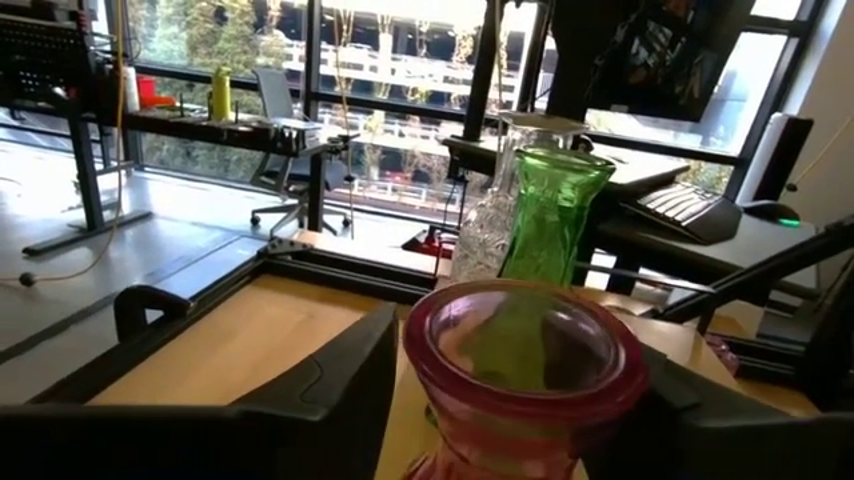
The camera sees the pink vase at column 523, row 354 at a depth of 9.2 centimetres.
With respect to the gripper tips, the lateral displacement of the pink vase at column 523, row 354 is 1.0 centimetres right.
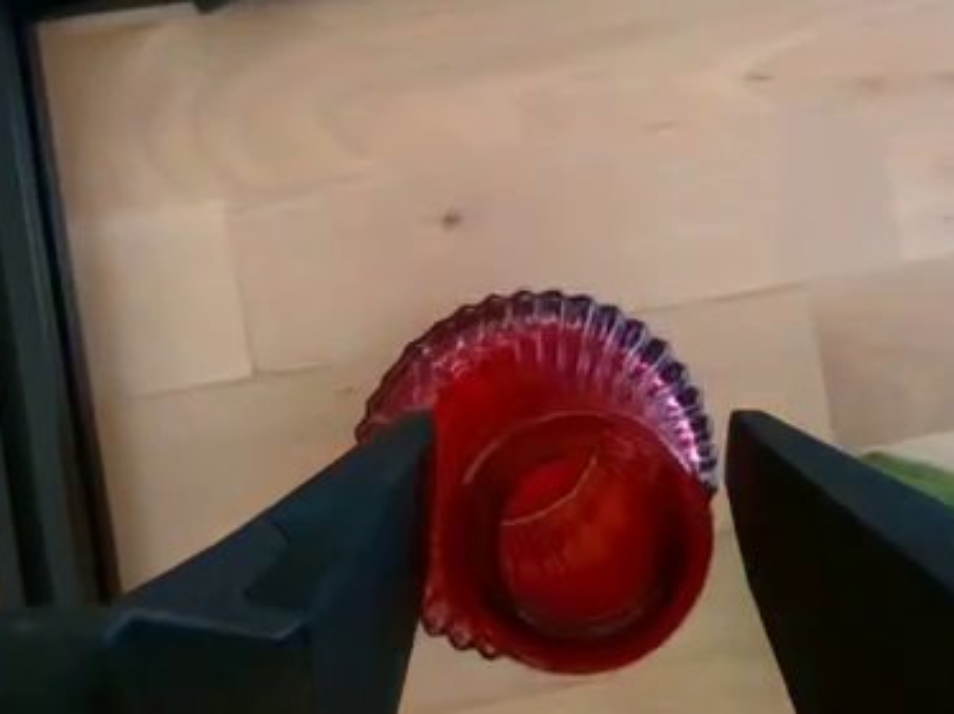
The camera sees the ribbed red vase at column 572, row 493 at a depth of 11.2 centimetres.
